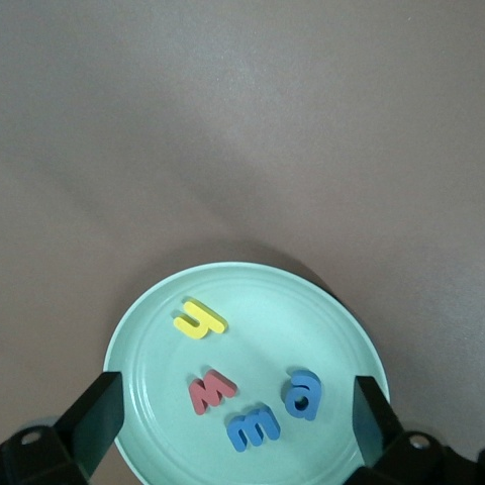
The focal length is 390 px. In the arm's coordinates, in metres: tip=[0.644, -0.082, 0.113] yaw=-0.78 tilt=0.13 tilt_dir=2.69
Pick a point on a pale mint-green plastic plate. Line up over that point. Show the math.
Pale mint-green plastic plate: at (288, 325)
Where the gripper would land: (269, 312)
Offset right in the picture ≈ 0.013 m
Offset up in the picture ≈ -0.009 m
Picture right, in the arm's axes = (cos(yaw), sin(yaw)) = (cos(-0.78), sin(-0.78)) = (0.711, -0.703)
Picture up, in the arm's axes = (-sin(yaw), cos(yaw)) = (0.703, 0.711)
Move = offset right × picture right + offset up × picture up = 0.013 × (0.711, -0.703) + (-0.009) × (0.703, 0.711) = (0.003, -0.016) m
Goal = tip + move = (0.644, -0.082) + (0.003, -0.016) = (0.647, -0.098) m
Distance to move = √(0.003² + (-0.016)²) = 0.016 m
Lined up before moving (within 0.02 m)? 0.016 < 0.02, so yes
